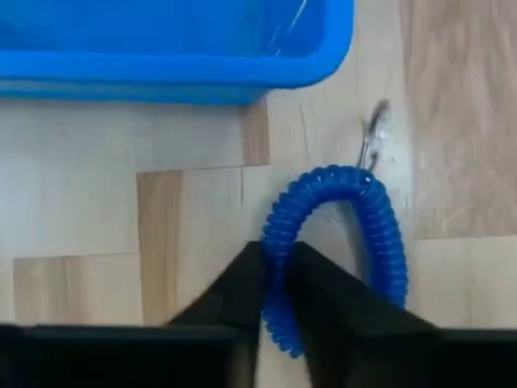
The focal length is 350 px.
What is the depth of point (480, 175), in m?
0.100
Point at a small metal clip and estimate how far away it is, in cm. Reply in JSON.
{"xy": [374, 129], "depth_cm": 10.1}
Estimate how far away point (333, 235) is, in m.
0.100
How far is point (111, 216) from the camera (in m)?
0.106
